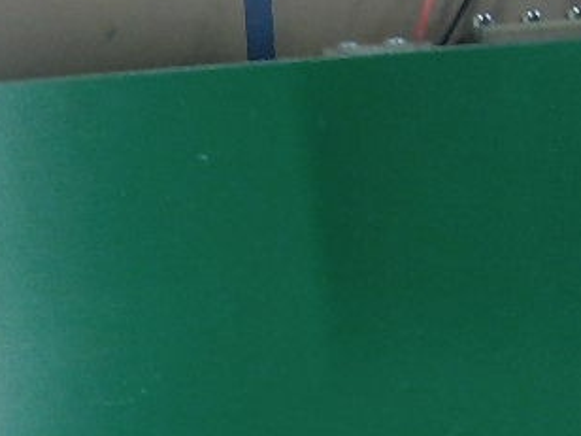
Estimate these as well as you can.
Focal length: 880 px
Tell me the distance from the camera to pixel x=564, y=85. A rough figure will do.
26 cm
How far is pixel x=547, y=310 located from pixel x=415, y=82? A rough figure will do.
8 cm
From the camera's point of view, is pixel x=108, y=29 or pixel x=563, y=399 farther away?
pixel x=108, y=29
Estimate how far from the lens pixel x=415, y=82 is. A rough figure will do.
26 cm
Estimate how far from the lens pixel x=497, y=31 is. A rough figure will do.
27 cm
Range to pixel x=547, y=310? A rough figure will do.
27 cm
What's the distance from my viewpoint to pixel x=306, y=253? A rough figure will do.
26 cm
Using depth, how far is pixel x=564, y=85 from pixel x=563, y=399? A rough figure will do.
9 cm
